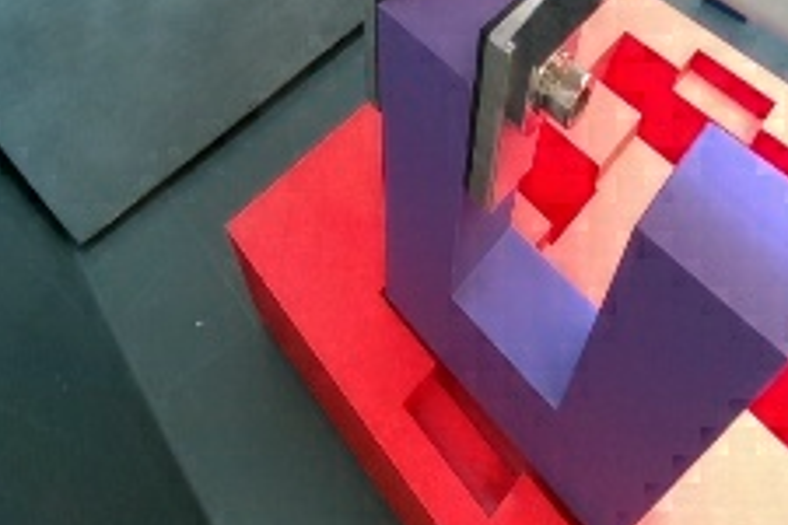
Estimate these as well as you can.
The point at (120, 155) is 21 mm above the work surface.
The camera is 232 mm above the work surface.
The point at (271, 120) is 0 mm above the work surface.
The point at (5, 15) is 73 mm above the work surface.
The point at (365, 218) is 53 mm above the work surface.
